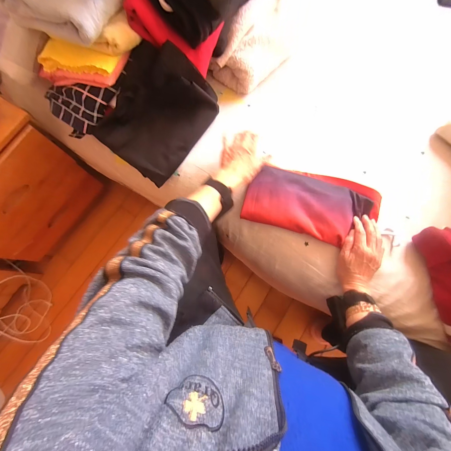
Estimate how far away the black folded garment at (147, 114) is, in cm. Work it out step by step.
Opposite edges: (190, 61), (117, 156)
True span ~ 27.4 cm
Span in pixels = sqrt((190 - 117)**2 + (156 - 61)**2) = 120 px
Focal length ~ 220 px
Distance = focal length * true span / span in pixels = 220 * 27.4 / 120 = 50.2 cm
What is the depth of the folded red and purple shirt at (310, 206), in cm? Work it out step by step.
Opposite edges: (250, 182), (376, 220)
True span ~ 30.5 cm
Span in pixels = sqrt((376 - 250)**2 + (220 - 182)**2) = 132 px
Distance = focal length * true span / span in pixels = 220 * 30.5 / 132 = 50.8 cm
